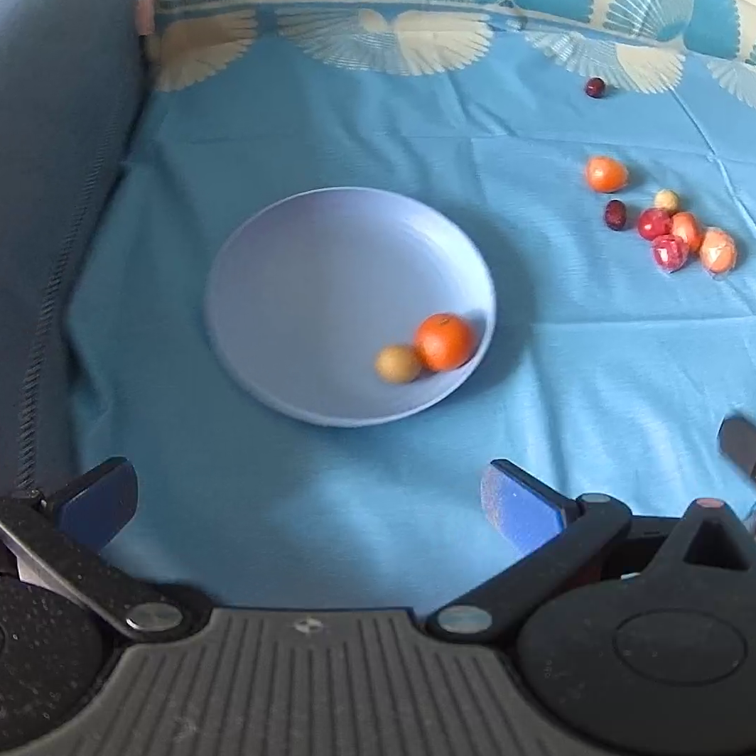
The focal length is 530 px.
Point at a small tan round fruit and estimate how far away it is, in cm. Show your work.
Pixel: (396, 363)
Opposite edges: (374, 364), (421, 364)
Apparent span = 421 - 374 = 47 px
Real span ≈ 3.1 cm
Depth = focal length * real span / apparent span = 530 * 3.1 / 47 = 35.0 cm
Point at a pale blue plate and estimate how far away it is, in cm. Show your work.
Pixel: (329, 276)
Opposite edges: (205, 307), (495, 307)
Apparent span = 495 - 205 = 290 px
Real span ≈ 19.9 cm
Depth = focal length * real span / apparent span = 530 * 19.9 / 290 = 36.4 cm
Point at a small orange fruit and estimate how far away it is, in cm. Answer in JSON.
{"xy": [716, 254], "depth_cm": 36.6}
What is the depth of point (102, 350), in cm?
36.0
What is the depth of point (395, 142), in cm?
47.5
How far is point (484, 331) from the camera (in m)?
0.342
